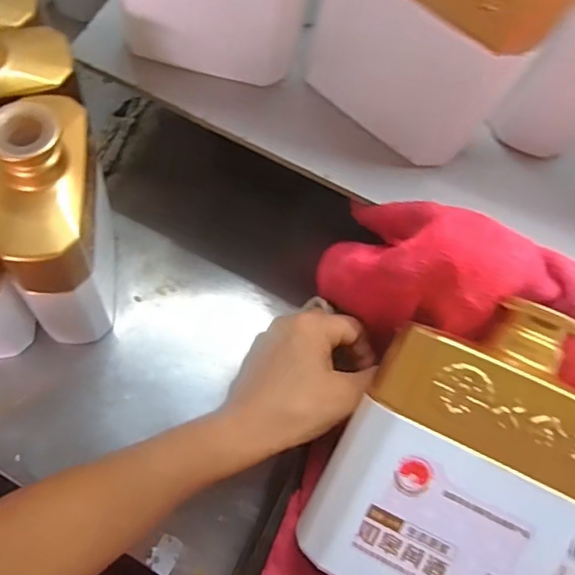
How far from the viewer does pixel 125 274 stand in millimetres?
404

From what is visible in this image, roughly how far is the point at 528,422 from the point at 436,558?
79mm

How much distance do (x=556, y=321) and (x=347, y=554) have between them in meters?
0.154

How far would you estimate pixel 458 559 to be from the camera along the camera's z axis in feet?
0.905

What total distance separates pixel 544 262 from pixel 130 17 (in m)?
0.276

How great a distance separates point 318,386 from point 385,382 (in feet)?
0.120

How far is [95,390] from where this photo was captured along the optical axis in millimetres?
370

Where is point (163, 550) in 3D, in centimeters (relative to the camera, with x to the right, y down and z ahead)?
(-8.4, 17.4, 33.8)

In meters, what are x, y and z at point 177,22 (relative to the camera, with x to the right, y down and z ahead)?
(-0.069, -0.159, 0.315)

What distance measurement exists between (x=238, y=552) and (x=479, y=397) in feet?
0.624

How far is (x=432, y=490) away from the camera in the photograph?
27.5 cm

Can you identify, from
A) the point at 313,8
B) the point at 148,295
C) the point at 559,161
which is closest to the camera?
the point at 313,8

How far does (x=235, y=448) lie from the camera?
0.958 feet

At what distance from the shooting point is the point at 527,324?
292 mm

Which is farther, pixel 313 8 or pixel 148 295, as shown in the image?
pixel 148 295

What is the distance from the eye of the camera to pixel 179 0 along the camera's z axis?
301mm

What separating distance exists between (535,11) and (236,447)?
24.4cm

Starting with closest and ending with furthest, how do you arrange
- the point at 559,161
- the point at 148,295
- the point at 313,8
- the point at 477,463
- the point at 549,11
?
the point at 549,11 → the point at 477,463 → the point at 313,8 → the point at 559,161 → the point at 148,295

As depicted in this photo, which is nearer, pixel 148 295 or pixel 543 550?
pixel 543 550

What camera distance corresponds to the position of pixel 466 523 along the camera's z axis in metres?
0.276

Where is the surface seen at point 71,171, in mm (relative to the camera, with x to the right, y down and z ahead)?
(-121, -64, 277)

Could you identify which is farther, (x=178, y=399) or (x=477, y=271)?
(x=178, y=399)

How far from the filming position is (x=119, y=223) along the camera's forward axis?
421mm
